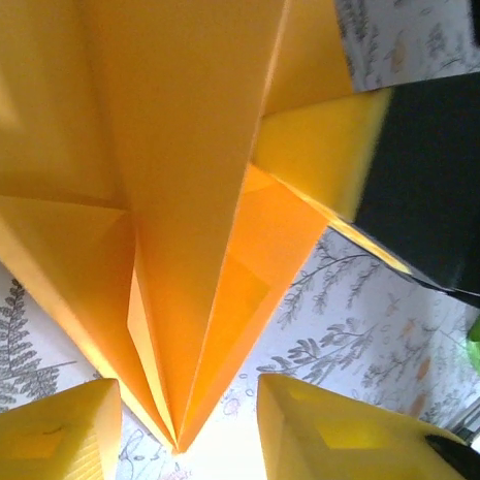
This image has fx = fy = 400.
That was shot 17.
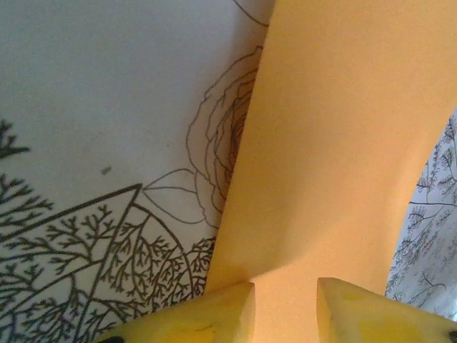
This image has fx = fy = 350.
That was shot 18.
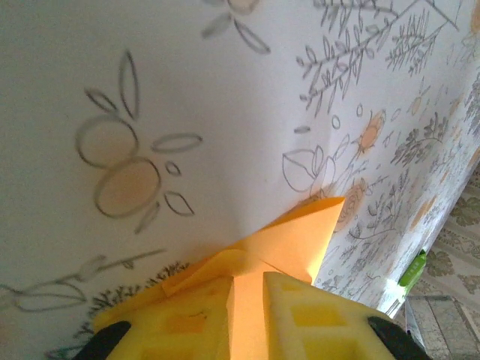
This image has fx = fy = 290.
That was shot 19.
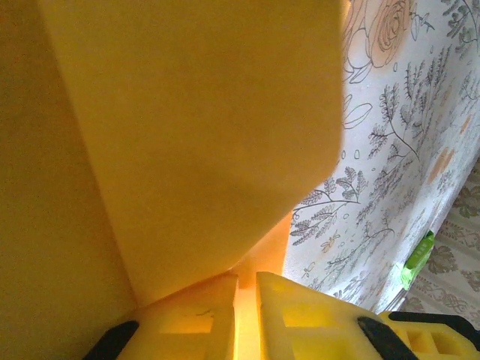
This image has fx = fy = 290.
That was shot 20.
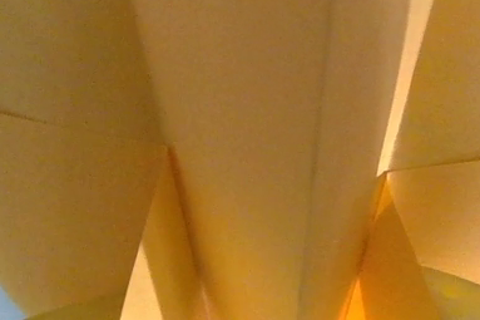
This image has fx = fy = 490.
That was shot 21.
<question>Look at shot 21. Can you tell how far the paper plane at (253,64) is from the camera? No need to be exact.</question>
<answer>0.08 m</answer>
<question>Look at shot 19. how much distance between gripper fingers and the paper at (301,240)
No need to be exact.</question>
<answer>0.03 m</answer>
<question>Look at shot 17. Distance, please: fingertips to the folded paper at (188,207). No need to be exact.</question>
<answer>0.04 m</answer>
